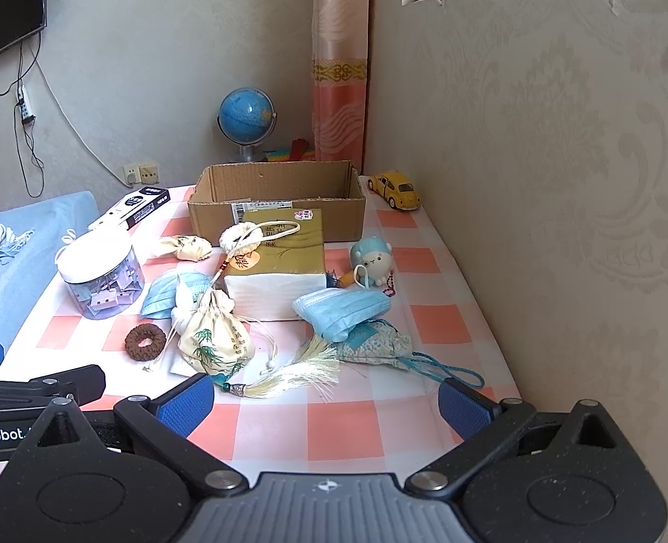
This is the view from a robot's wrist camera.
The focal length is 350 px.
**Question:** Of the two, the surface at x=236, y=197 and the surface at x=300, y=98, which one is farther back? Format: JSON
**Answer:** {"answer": "surface at x=300, y=98"}

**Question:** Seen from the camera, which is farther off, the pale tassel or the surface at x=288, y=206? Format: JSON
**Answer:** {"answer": "surface at x=288, y=206"}

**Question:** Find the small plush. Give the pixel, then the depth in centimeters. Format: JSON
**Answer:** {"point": [373, 259], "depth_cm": 38}

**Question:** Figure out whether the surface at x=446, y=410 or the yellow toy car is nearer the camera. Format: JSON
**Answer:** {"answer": "surface at x=446, y=410"}

